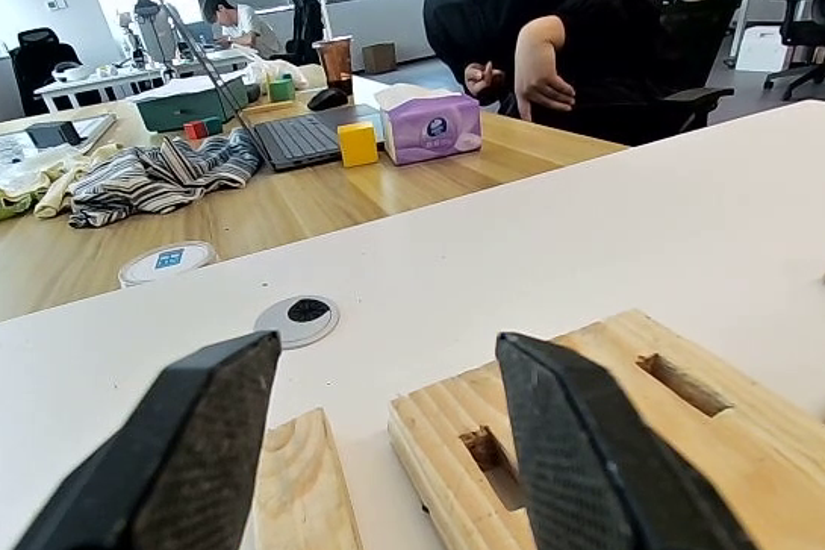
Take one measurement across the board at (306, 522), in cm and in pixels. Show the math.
Actual span ~ 3.7 cm
Edge pixels: (255, 526), (355, 519)
Span in the image = sqrt((355 - 255)**2 + (526 - 519)**2) = 100 px
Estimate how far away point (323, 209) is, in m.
0.502
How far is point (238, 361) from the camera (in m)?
0.079
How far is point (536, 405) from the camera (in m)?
0.077
